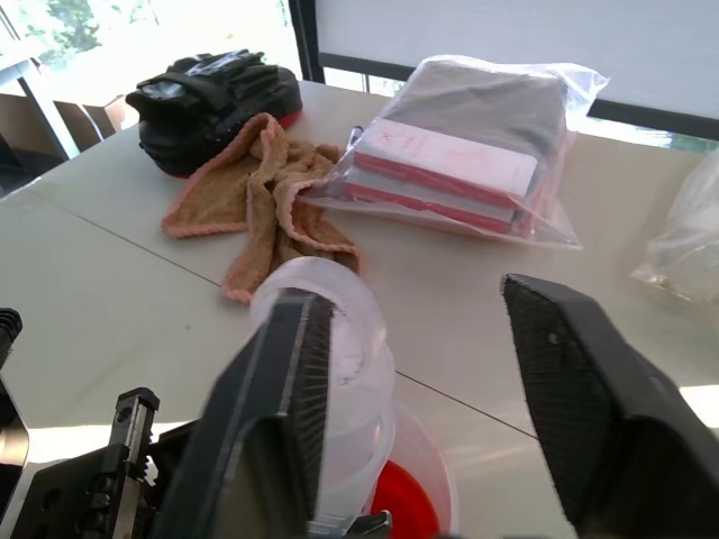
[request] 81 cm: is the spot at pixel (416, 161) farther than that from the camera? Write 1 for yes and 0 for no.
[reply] 0
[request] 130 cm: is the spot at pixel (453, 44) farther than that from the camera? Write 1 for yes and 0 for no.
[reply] 0
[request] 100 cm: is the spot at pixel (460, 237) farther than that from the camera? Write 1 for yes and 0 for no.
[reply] 0
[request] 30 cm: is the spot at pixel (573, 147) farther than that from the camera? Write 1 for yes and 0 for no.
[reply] 1
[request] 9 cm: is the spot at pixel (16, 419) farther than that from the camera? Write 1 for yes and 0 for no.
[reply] 1
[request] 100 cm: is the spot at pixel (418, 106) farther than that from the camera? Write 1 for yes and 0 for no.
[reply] 0
